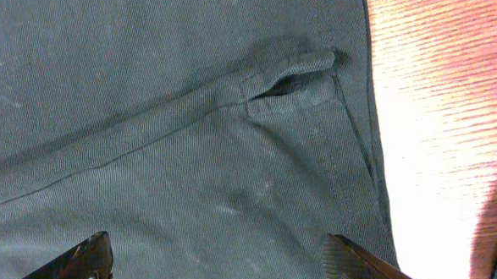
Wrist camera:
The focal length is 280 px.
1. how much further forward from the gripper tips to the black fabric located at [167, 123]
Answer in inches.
2.5 in.
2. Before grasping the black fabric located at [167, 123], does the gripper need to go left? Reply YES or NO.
YES.
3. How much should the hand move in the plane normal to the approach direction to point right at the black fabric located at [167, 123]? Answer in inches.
Left by 1.2 in / up by 0.9 in.
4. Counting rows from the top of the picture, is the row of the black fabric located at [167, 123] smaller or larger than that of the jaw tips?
Smaller.
